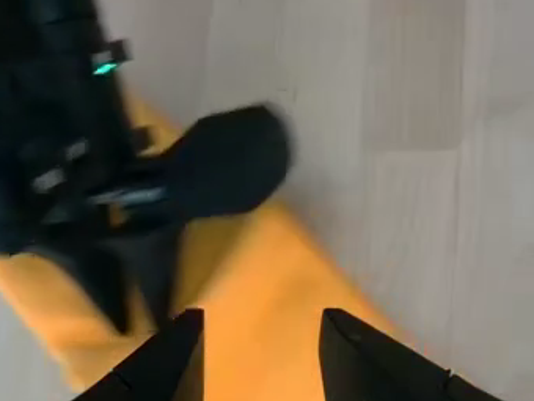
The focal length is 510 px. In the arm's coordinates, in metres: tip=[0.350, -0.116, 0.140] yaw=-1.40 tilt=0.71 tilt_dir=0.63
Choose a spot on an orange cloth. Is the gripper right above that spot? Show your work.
Orange cloth: pixel (261, 279)
Where the gripper would land: (347, 372)
Gap right in the image ≈ -0.039 m
Gap up in the image ≈ 0.046 m
Image right, in the arm's axes = (cos(yaw), sin(yaw)) = (cos(-1.40), sin(-1.40)) = (0.170, -0.985)
Image up, in the arm's axes = (-sin(yaw), cos(yaw)) = (0.985, 0.170)
Move = gap right · image right + gap up · image up = -0.039 · (0.170, -0.985) + 0.046 · (0.985, 0.170) = (0.039, 0.046) m
New position = tip + move = (0.350, -0.116) + (0.039, 0.046) = (0.389, -0.070) m
Distance to move = √(0.039² + 0.046²) = 0.060 m
Lined up (within 0.02 m)? 0.060 ≥ 0.02, so no
